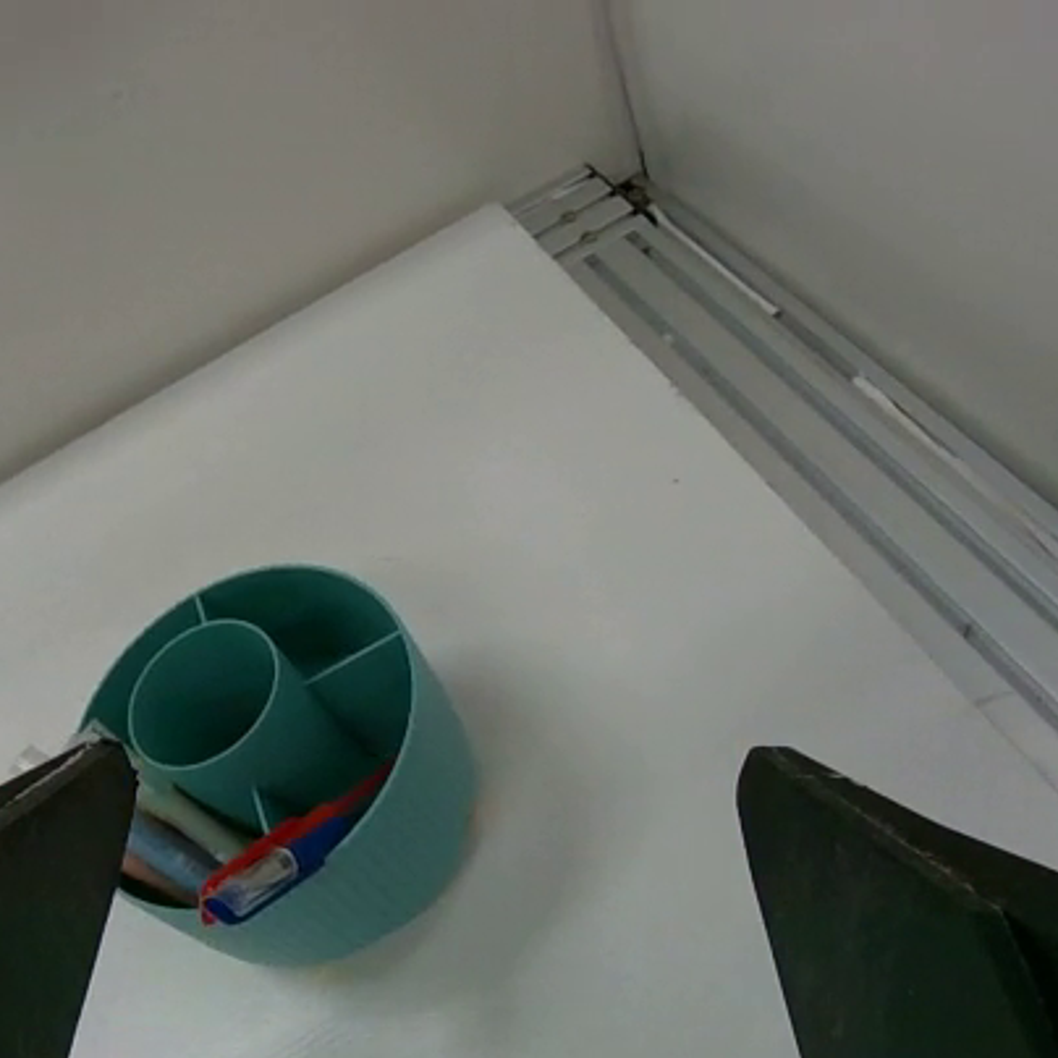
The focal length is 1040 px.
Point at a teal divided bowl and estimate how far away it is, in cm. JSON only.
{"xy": [284, 682], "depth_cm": 36.7}
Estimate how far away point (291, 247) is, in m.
0.67
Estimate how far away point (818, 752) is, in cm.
40.4
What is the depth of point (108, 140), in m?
0.58
